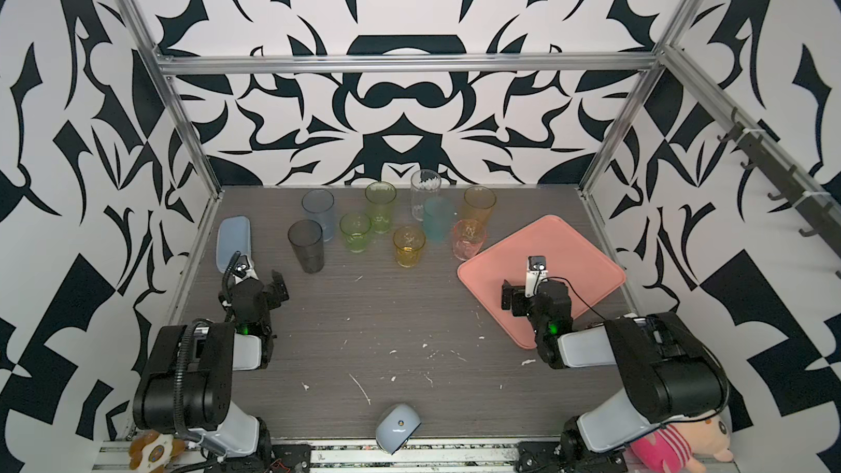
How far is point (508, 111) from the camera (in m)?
1.092
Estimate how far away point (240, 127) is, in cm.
112.0
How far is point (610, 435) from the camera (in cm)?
59.1
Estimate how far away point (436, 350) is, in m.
0.909
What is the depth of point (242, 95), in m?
1.040
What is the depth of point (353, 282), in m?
1.034
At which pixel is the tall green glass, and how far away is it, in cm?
(380, 196), 103.9 cm
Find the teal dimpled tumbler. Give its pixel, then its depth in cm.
(439, 216), 106.9 cm
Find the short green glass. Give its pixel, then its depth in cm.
(352, 223), 102.8 cm
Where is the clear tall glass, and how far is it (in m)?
(425, 183), 1.185 m
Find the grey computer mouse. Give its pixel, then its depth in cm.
(399, 423), 71.4 cm
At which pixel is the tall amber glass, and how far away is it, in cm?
(479, 201), 102.3 cm
